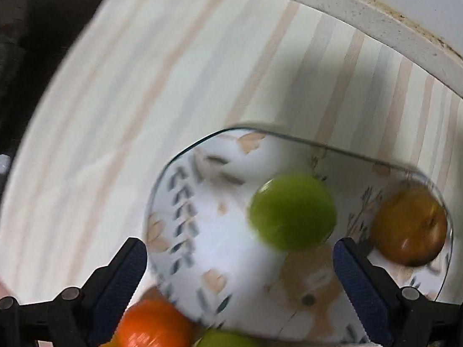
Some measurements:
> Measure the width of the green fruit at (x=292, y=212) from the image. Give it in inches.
2.3
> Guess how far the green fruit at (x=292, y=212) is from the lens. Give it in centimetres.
15.6
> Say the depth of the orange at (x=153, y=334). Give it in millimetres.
156
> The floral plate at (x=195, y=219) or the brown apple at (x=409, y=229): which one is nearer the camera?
brown apple
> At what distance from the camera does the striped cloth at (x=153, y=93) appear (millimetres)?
230
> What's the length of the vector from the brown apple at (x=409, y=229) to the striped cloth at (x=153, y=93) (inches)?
9.6
